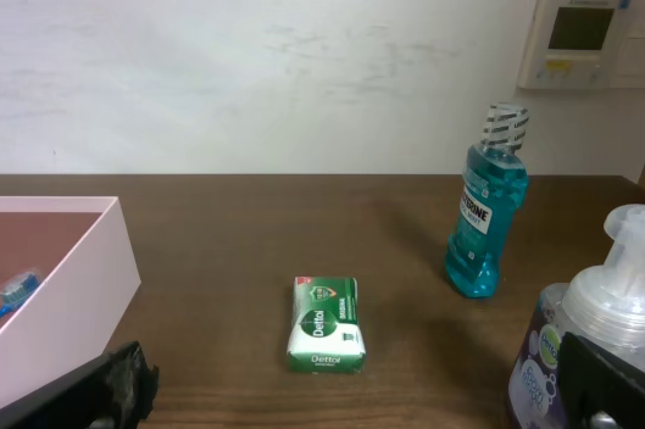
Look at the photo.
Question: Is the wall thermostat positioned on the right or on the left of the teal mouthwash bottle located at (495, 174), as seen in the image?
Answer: right

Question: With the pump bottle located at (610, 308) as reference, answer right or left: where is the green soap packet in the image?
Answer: left

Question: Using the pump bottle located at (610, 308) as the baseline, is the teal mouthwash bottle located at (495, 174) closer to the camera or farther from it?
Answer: farther

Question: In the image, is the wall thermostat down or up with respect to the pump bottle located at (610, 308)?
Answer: up

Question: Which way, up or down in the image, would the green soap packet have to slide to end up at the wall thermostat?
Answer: up

